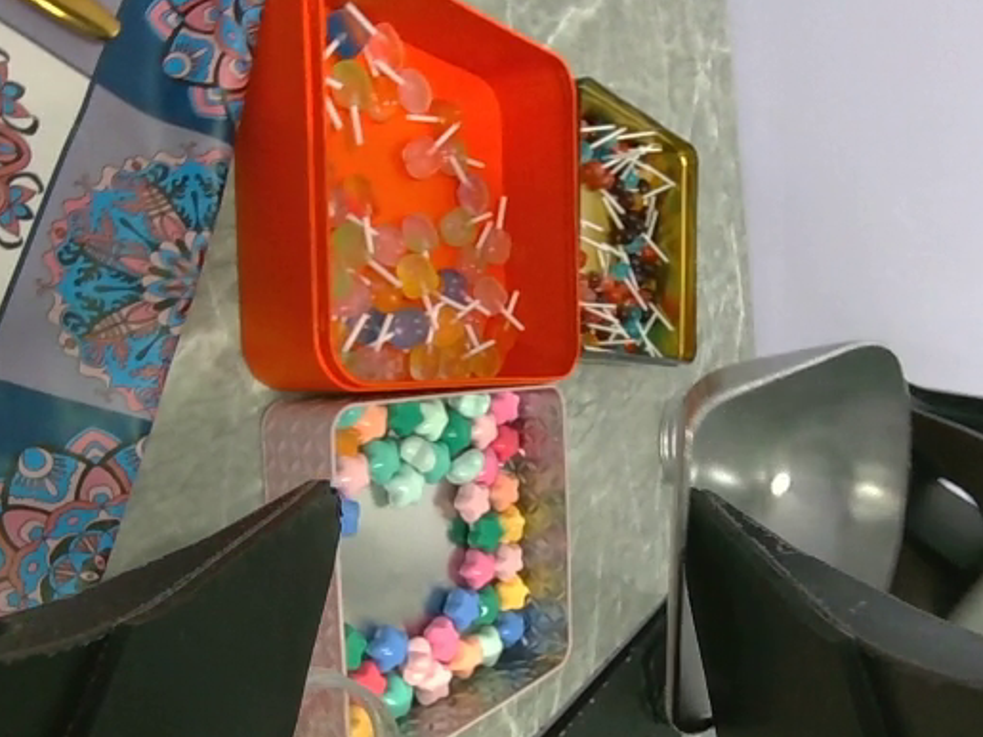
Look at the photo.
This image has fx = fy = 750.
Lateral offset direction of the gold tin at [602, 105] relative to the TCP: left or right? Answer in a sentence.
I'm going with right.
Distance the end effector must still advance to come level with the orange tin at [512, 86]? (in mm) Tell me briefly.
351 mm ahead.
Depth of the gold tin at [602, 105] from the viewer? (in mm) Tell me briefly.
Close to 496 mm.
